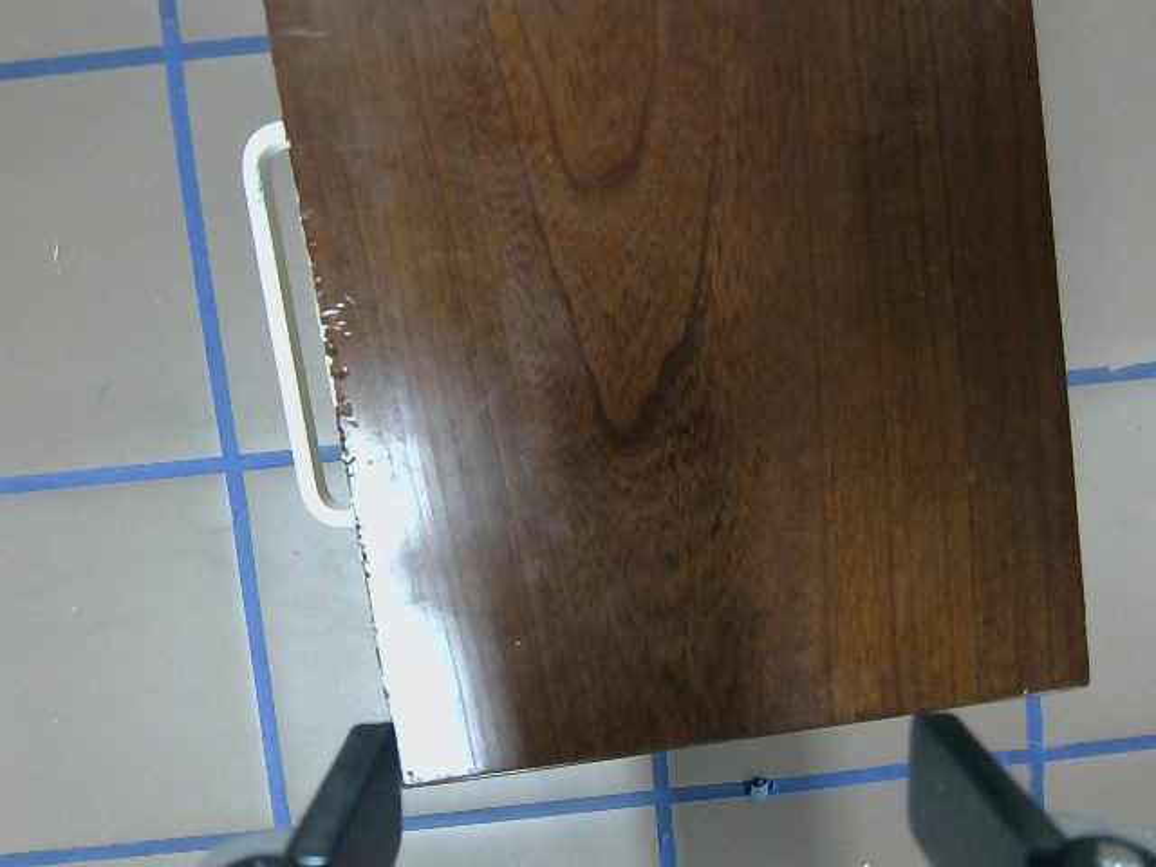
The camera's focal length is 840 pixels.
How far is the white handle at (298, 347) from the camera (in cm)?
35.0
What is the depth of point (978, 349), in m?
0.302
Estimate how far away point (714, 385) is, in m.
0.301
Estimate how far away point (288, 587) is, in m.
0.520
